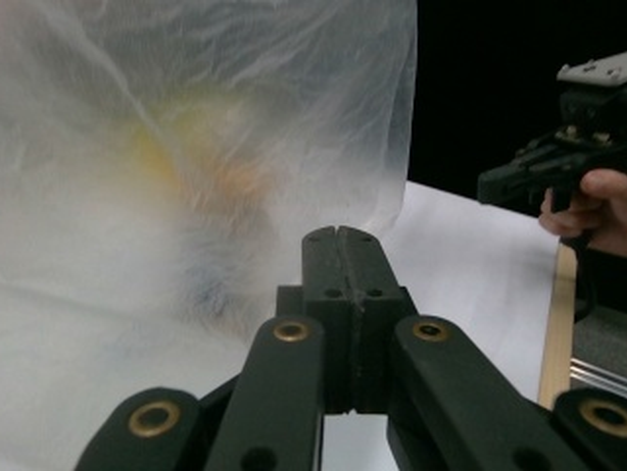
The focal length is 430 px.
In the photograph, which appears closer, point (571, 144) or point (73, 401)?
point (73, 401)

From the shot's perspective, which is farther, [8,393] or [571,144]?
[571,144]

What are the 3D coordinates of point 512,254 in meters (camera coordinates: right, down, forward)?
(0.225, 0.021, 0.491)

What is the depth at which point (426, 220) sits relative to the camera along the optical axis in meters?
0.535

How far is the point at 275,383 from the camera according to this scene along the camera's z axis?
61 millimetres

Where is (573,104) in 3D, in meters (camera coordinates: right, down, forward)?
(0.221, -0.111, 0.369)

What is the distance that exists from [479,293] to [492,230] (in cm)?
14.3

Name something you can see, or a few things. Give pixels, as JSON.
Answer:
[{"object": "bag", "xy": [126, 197]}]

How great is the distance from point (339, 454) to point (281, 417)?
9.23 inches

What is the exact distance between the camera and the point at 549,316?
40.4cm

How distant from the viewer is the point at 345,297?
8.4 centimetres

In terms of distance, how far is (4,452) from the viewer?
0.234 metres

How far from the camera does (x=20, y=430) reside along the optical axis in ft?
0.807

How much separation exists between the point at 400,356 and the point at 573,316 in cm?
41.5

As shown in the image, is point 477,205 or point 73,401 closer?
point 73,401

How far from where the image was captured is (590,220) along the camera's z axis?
405 mm

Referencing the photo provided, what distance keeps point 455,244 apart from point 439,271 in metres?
0.068

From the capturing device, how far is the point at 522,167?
0.368 metres
